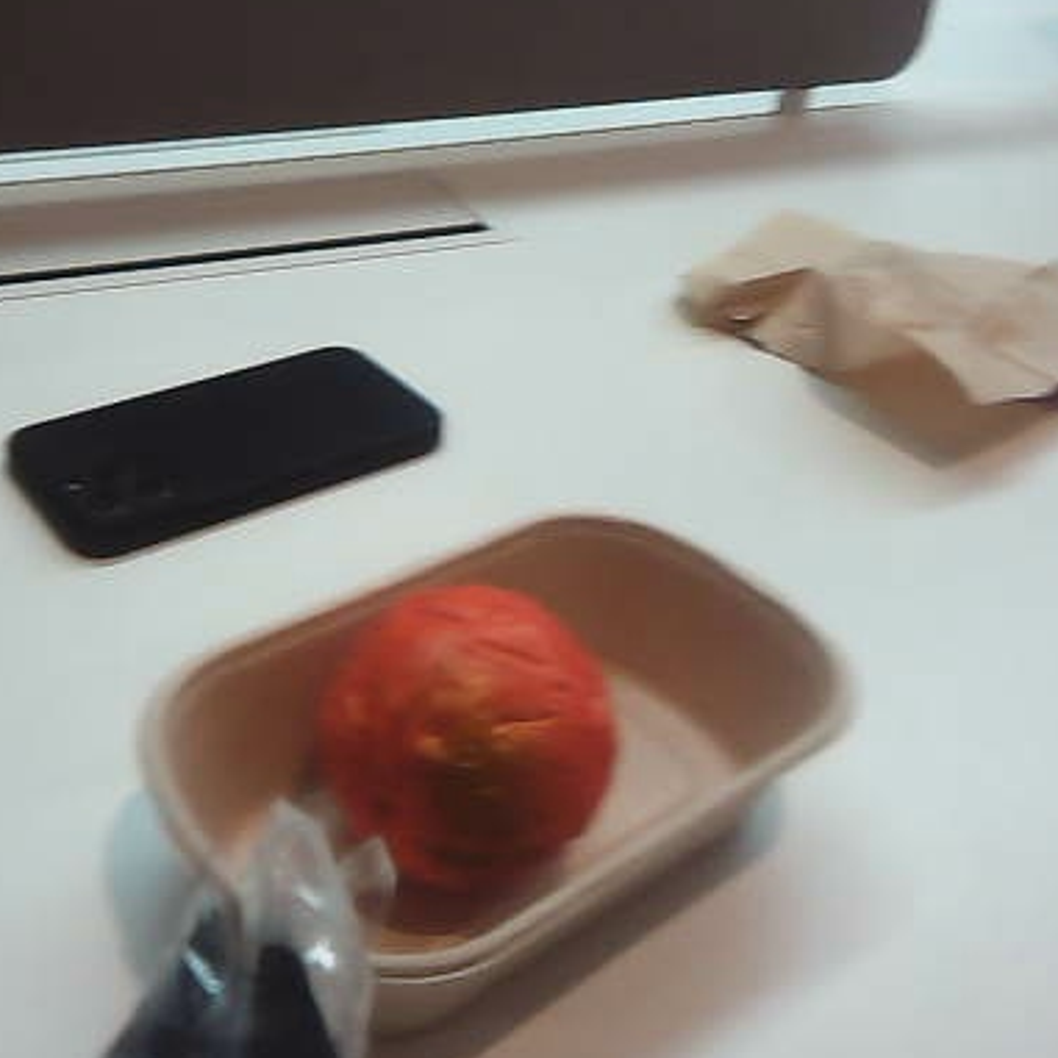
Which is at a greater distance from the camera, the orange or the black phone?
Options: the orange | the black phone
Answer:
the black phone
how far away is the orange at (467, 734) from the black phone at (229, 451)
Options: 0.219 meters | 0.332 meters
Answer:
0.219 meters
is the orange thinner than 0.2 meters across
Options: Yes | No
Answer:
Yes
